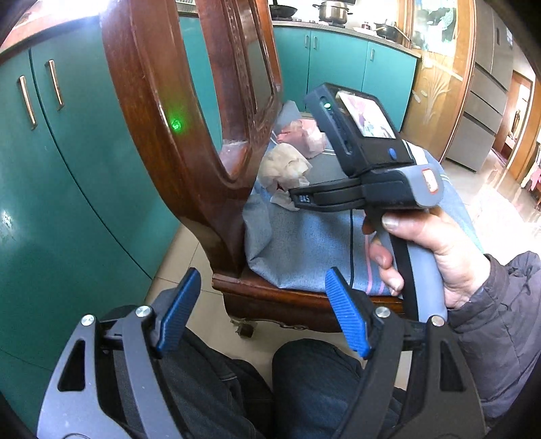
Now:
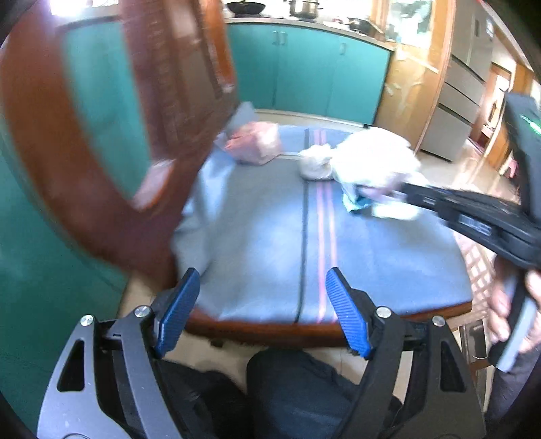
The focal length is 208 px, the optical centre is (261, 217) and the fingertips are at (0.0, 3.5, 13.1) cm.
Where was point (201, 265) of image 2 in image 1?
[264, 239]
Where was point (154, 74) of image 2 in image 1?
[234, 65]
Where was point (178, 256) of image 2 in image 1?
[246, 228]
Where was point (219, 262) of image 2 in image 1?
[278, 239]
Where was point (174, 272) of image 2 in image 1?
[243, 243]
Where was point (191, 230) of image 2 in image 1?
[255, 207]
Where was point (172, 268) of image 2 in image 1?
[240, 239]
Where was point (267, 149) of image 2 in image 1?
[314, 145]
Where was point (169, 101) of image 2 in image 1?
[244, 91]
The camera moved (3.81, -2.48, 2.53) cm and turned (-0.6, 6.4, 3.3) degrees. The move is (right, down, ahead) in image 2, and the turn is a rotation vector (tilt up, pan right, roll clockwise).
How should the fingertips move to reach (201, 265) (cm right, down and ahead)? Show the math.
Same point in image 1: (264, 239)
Lens distortion: too large to triangulate
Depth ≈ 18.3 cm
Right of the camera ≈ -5.6 cm
Down from the camera ≈ 4.5 cm
From the fingertips = (right, down, depth) - fingertips = (-5.6, 4.5, 18.3) - (0.0, 3.5, 13.1) = (-5.6, 1.0, 5.2) cm
Would closing now pinch that exact spot? no
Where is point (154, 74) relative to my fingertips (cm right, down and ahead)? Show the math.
Same point in image 1: (234, 65)
Lens distortion: too large to triangulate
Depth ≈ 12.6 cm
Right of the camera ≈ -8.9 cm
Down from the camera ≈ -11.9 cm
From the fingertips = (right, down, depth) - fingertips = (-8.9, -11.9, 12.6) - (0.0, 3.5, 13.1) = (-8.9, -15.4, -0.5) cm
Would closing now pinch that exact spot? no
